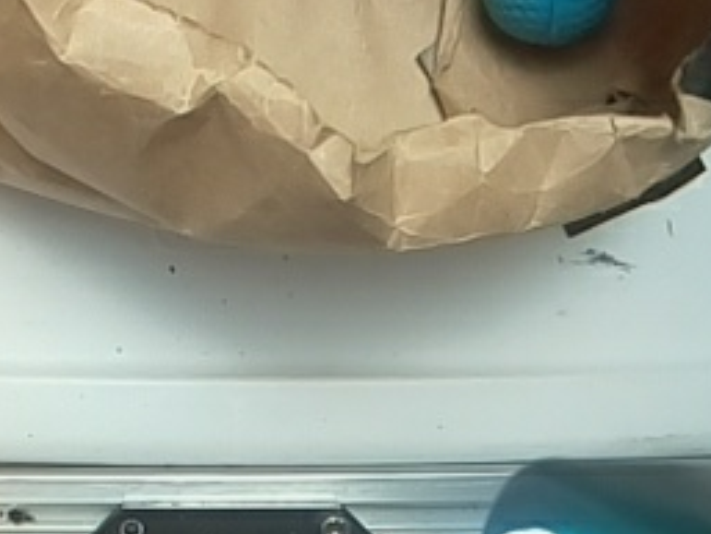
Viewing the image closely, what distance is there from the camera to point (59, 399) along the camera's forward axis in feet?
0.908

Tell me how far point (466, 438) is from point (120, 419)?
109mm

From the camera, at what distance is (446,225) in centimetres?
20.2

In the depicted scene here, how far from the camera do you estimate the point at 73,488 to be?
28.3 cm

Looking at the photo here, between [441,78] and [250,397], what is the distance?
117 mm

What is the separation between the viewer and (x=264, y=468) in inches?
11.77

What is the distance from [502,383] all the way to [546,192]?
116 mm

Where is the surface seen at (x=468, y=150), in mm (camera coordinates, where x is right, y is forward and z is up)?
(24, 201, 24)

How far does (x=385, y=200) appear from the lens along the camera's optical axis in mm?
196

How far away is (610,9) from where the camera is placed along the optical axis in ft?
0.939

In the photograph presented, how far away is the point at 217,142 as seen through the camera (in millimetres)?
187

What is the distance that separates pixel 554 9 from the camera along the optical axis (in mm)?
277

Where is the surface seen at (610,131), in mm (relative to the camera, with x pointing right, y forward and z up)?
(53, 207, 28)

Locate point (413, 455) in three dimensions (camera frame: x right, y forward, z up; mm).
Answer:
(18, 302, -59)

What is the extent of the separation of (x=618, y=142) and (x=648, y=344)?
5.20 inches

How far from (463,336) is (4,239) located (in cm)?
14.9

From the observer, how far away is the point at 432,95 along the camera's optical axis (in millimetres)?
302
